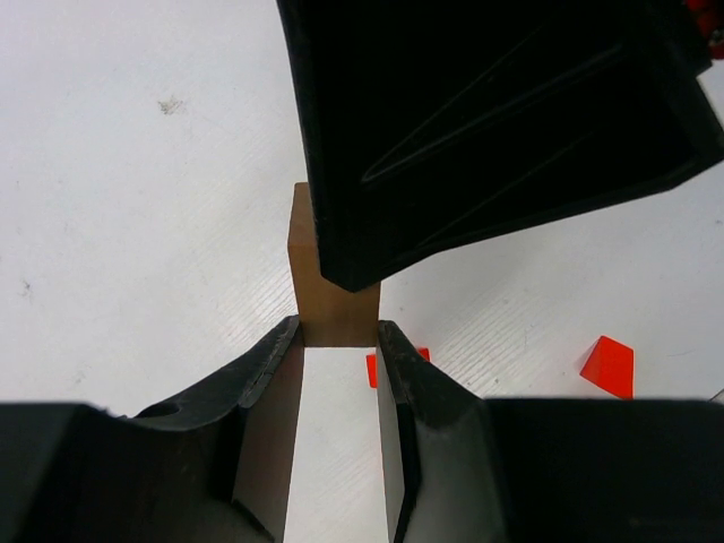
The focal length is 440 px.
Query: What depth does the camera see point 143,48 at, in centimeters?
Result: The depth is 35.3 cm.
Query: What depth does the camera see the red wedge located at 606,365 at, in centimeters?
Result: The depth is 30.5 cm.
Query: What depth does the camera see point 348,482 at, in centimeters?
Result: The depth is 34.2 cm.
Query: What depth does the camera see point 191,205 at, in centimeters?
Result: The depth is 35.1 cm.
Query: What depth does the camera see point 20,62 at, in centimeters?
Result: The depth is 36.4 cm.
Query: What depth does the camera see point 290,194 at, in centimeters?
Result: The depth is 34.3 cm.
